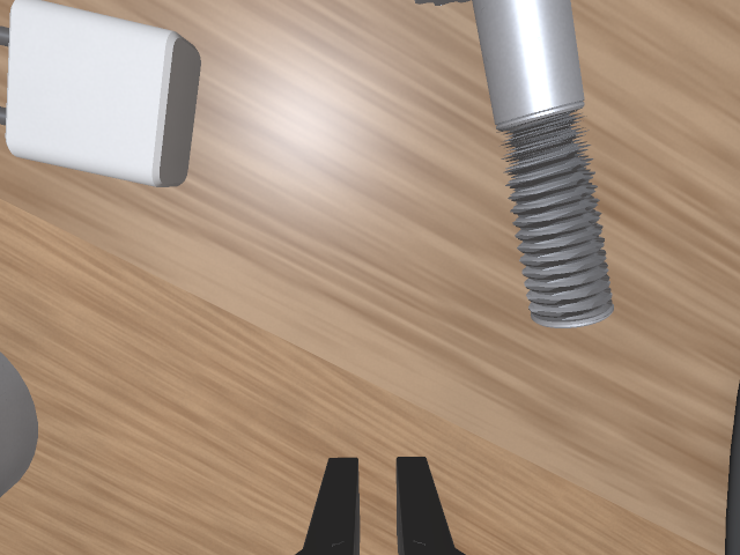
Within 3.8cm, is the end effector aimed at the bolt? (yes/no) No
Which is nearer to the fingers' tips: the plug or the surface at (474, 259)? The surface at (474, 259)
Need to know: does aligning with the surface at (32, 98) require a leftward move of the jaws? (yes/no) Yes
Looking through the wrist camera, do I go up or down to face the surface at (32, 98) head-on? Up
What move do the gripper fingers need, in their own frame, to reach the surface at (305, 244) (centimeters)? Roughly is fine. 2cm to the left, 5cm up and 4cm forward
